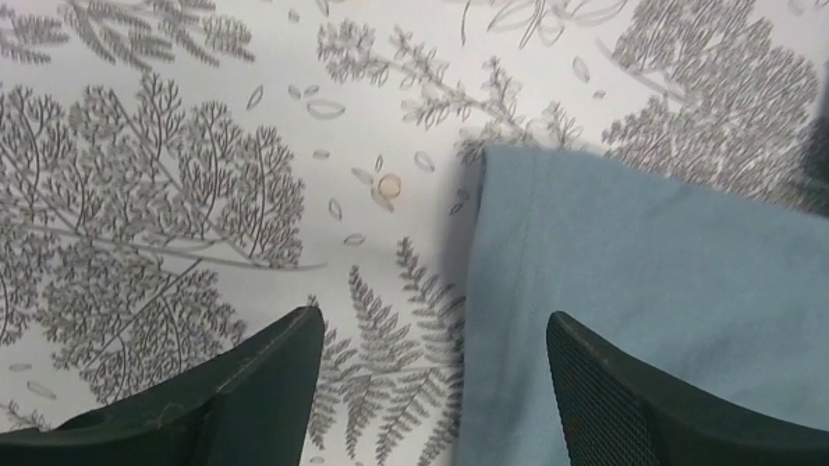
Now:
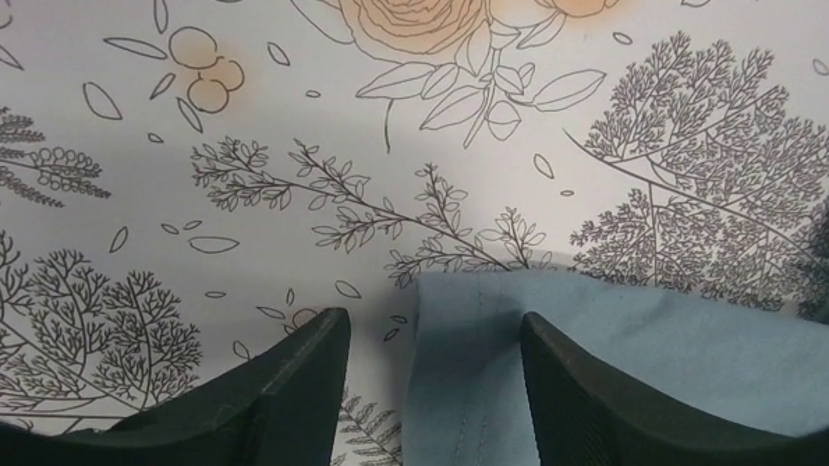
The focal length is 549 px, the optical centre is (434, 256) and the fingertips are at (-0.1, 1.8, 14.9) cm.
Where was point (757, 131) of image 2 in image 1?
[749, 56]
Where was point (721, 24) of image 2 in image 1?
out of view
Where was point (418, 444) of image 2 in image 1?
[475, 324]
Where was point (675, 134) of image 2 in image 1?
[683, 52]
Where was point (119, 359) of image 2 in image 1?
[238, 205]
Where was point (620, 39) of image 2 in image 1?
out of view
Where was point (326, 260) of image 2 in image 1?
[410, 133]
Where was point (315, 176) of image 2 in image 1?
[408, 58]
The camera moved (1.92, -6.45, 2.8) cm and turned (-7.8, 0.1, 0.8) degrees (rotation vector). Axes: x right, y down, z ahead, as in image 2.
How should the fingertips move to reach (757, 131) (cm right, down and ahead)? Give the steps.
Same point in image 1: (749, 56)
Lens distortion: small
Corrected for the turn = (749, 56) rotated by (7.8, -0.1, -0.8) degrees = (764, -38)
Parallax in y = -38 - 131 = -169 px
Pixels from centre = -38 - 256 = -294 px
Depth = (focal length * move down - pixels from centre * move ahead) / parallax = (549 * (-6.45) - (-294) * 2.8) / (-169) = (-3541.05 - (-823.2)) / (-169) = -2717.85 / (-169) = 16.1 cm
Right of the camera = (x - centre x) * depth / focal length = (757 - 434) * 16.1 / 549 = 9.5 cm
Down from the camera = (y - centre y) * depth / focal length = (131 - 256) * 16.1 / 549 = -3.7 cm
From the fingertips = (right, down, depth) - fingertips = (9.5, -3.7, 16.1) - (-0.1, 1.8, 14.9) = (9.6, -5.5, 1.2) cm
Would the fingertips close on that exact spot? no
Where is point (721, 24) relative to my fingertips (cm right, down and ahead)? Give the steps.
Same point in image 1: out of view, so can't triangulate
Estimated depth: about 14.3 cm
Right of the camera = (x - centre x) * depth / focal length = (721 - 434) * 14.3 / 549 = 7.5 cm
Down from the camera = (y - centre y) * depth / focal length = (24 - 256) * 14.3 / 549 = -6.0 cm
From the fingertips = (right, down, depth) - fingertips = (7.5, -6.0, 14.3) - (-0.1, 1.8, 14.9) = (7.6, -7.8, -0.6) cm
Would the fingertips close on that exact spot? no
